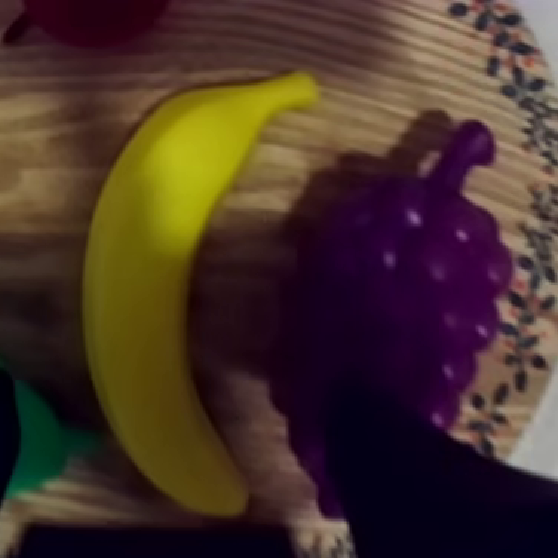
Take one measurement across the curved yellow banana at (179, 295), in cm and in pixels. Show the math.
Actual span ≈ 12.2 cm
Endpoints: (148, 477), (217, 86)
Apparent span = sqrt((217 - 148)^2 + (477 - 86)^2) = 397 px
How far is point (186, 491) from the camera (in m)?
0.180
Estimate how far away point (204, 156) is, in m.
0.156
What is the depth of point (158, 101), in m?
0.180
